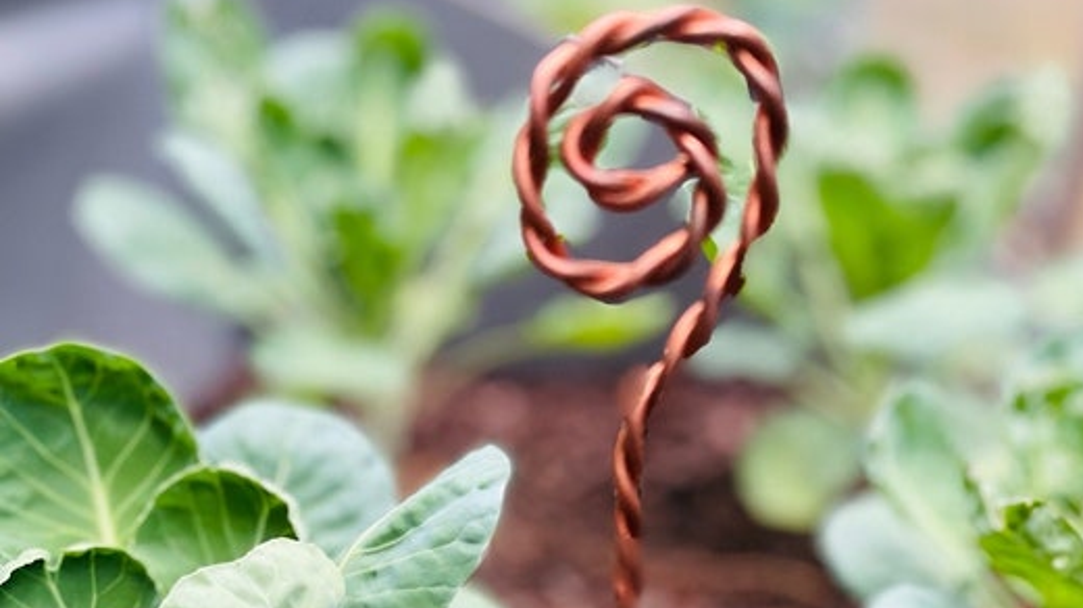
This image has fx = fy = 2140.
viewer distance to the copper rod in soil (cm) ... 54.2
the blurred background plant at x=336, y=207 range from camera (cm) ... 93.1
